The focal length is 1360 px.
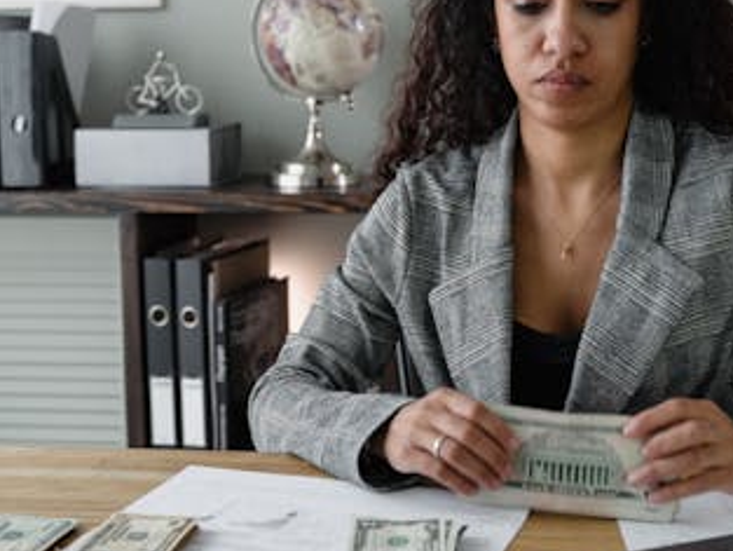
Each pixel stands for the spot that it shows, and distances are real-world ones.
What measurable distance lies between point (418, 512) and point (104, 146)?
58.9 inches

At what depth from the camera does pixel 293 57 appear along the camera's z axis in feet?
8.19

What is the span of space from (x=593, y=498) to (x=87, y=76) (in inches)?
74.5

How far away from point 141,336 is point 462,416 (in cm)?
139

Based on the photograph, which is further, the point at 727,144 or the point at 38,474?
the point at 727,144

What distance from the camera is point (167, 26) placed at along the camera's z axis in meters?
2.76

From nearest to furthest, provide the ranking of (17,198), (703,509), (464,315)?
(703,509) → (464,315) → (17,198)

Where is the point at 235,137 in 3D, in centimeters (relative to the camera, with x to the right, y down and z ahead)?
(-26, -27, 267)

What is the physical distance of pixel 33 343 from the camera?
2.60 meters

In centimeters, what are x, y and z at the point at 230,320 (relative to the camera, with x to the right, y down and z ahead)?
(-25, 8, 249)

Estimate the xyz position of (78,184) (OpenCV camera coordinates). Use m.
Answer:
(-0.54, -0.17, 2.55)

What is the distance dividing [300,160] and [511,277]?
108 cm

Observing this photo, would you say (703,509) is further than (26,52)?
No

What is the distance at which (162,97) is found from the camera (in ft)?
8.98

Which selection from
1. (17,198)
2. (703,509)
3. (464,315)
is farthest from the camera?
(17,198)

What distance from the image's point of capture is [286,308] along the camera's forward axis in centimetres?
274

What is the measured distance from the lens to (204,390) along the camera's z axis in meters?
2.49

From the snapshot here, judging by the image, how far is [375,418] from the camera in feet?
4.17

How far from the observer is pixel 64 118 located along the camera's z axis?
2595 mm

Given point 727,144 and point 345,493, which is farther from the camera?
point 727,144

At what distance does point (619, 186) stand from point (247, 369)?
3.55ft

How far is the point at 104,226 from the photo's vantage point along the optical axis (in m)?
2.53
